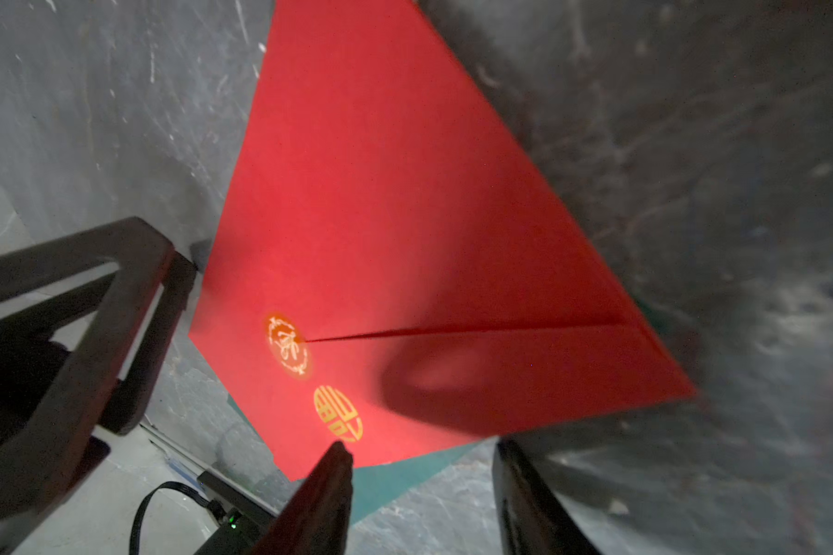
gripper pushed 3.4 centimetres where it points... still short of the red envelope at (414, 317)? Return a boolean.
False

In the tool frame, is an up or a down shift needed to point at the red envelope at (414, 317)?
Up

